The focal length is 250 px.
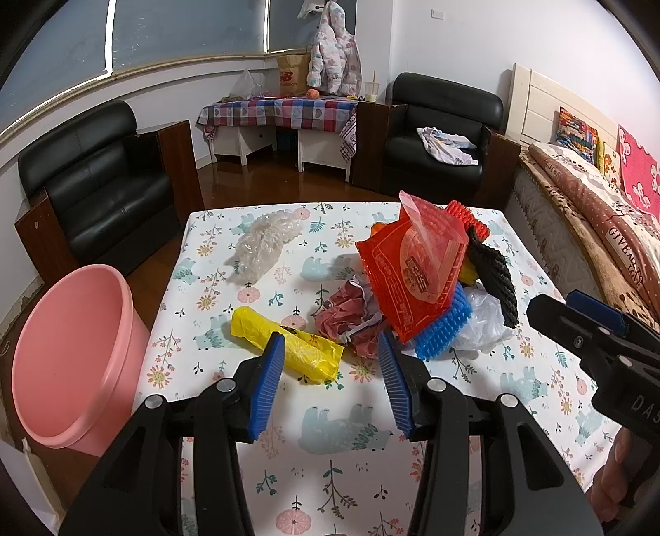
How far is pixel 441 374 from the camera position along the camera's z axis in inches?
7.38

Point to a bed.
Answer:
(598, 231)

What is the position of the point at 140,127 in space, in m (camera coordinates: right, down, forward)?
(-1.285, -0.970, 1.129)

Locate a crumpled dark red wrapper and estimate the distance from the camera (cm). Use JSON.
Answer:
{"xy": [347, 317], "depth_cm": 20.1}

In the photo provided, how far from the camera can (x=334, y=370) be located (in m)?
0.178

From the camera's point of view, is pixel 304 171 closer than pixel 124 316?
No

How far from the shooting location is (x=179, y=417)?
0.062 m

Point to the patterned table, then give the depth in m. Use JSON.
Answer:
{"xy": [338, 433], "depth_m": 0.153}

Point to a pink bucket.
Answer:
(70,354)

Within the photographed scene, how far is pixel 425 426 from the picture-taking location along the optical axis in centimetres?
6.2

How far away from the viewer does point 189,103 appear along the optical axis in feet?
4.613

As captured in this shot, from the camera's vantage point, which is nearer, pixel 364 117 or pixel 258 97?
pixel 364 117

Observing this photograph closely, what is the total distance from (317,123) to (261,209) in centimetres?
129.8

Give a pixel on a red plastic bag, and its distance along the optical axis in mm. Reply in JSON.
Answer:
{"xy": [413, 268], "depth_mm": 178}

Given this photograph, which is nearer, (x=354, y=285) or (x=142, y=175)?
(x=354, y=285)

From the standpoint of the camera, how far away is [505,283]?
172 mm

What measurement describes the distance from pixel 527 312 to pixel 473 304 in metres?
0.076

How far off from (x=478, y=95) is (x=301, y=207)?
5.789ft

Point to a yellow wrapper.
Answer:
(285, 344)

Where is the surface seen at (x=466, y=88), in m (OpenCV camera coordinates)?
(0.944, -1.281, 1.235)

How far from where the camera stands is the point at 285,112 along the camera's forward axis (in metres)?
1.370

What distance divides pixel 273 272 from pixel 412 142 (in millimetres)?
1263

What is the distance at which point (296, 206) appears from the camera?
0.345m
